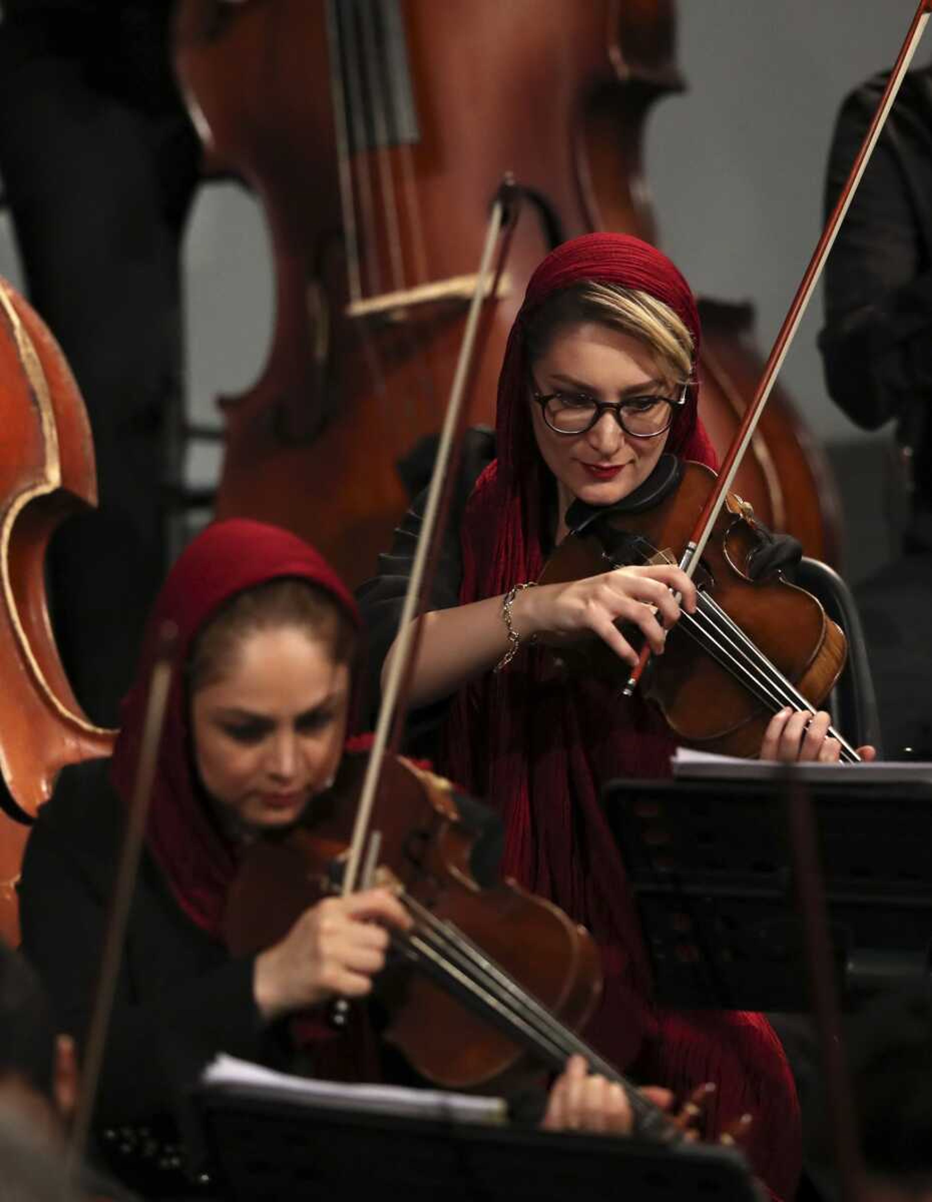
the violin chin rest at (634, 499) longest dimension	0.4ft
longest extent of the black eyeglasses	0.4ft
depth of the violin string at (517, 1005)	9.3ft
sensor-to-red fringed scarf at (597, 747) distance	11.2ft
